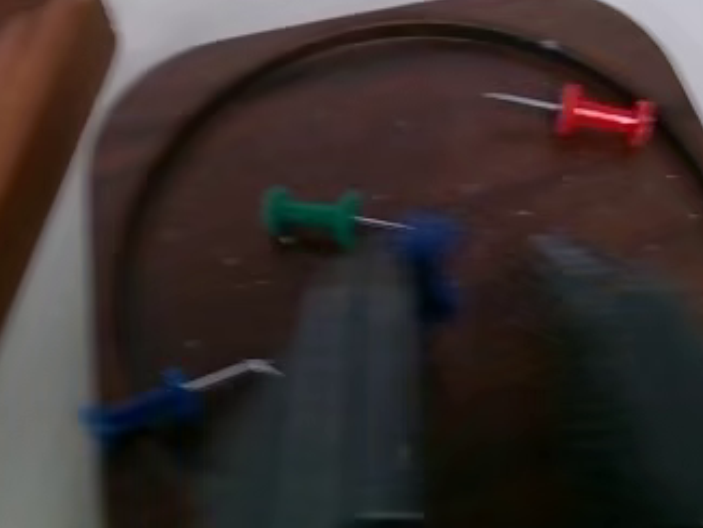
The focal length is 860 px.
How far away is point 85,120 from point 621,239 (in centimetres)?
8.7

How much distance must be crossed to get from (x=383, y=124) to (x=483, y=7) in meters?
0.030

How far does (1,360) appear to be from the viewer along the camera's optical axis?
11.9cm

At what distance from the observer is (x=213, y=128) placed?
13.3 centimetres

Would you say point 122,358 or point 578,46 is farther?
point 578,46

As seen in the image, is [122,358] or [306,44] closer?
[122,358]

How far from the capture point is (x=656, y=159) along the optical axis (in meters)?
0.130

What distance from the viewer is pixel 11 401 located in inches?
4.54

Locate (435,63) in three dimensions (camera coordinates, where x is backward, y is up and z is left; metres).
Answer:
(-0.140, 0.033, -0.014)

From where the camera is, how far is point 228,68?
5.37 inches

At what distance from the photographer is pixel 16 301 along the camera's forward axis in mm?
124

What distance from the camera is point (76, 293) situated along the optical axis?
0.125 m

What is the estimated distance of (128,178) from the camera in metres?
0.126

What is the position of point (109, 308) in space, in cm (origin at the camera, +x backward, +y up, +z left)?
(-11.6, -0.6, 3.3)

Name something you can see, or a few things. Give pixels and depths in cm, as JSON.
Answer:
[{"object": "small dark brown rounded-square tray", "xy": [637, 198], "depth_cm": 12.5}]

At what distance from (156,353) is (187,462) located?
0.016 m
